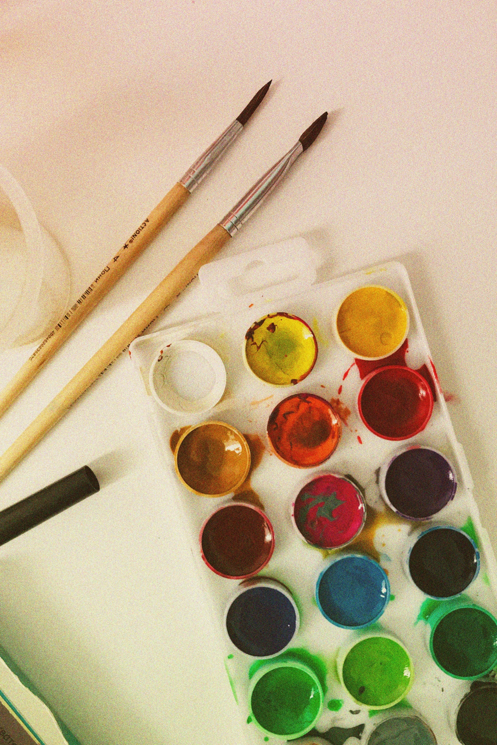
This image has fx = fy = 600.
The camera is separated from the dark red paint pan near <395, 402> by eighteen centimetres.
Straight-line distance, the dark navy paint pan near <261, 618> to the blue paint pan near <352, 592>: three centimetres.
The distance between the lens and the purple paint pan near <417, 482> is eighteen centimetres.
